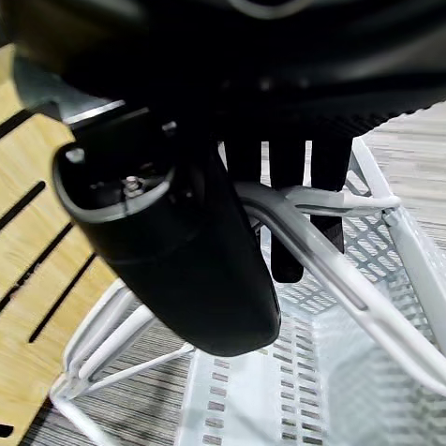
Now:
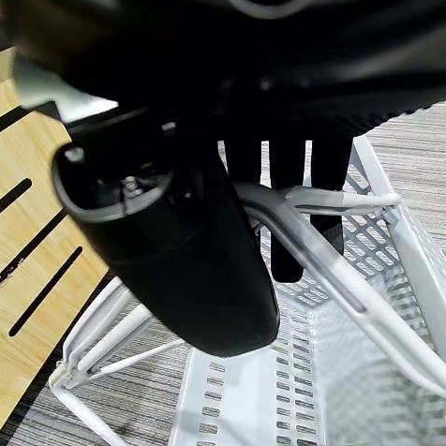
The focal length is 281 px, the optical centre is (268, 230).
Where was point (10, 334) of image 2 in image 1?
[29, 341]
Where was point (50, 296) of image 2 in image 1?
[68, 300]
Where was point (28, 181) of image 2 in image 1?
[42, 183]
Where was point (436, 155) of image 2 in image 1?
out of view
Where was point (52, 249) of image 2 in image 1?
[69, 253]
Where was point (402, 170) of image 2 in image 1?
[430, 159]
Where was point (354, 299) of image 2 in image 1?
moved
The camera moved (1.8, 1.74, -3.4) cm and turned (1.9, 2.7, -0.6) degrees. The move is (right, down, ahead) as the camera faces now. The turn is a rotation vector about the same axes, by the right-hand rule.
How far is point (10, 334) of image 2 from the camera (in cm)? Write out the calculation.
Same point in image 1: (29, 341)
Lens distortion: small
Corrected for the turn = (29, 341) rotated by (-1.9, -2.7, 0.6) degrees = (0, 354)
Disparity in y = 354 - 334 = 20 px
Pixels from centre = 354 - 230 = 124 px
Depth = (focal length · move down - pixels from centre · move ahead) / disparity = (281 · 1.74 - 124 · (-3.4)) / 20 = (488.94 - (-421.6)) / 20 = 910.54 / 20 = 45.5 cm
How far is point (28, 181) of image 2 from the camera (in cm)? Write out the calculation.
Same point in image 1: (42, 183)
Lens distortion: small
Corrected for the turn = (42, 183) rotated by (-1.9, -2.7, 0.6) degrees = (21, 188)
Disparity in x = 21 - 28 = -7 px, too small to triangulate
Depth by eye ≈ 45.8 cm
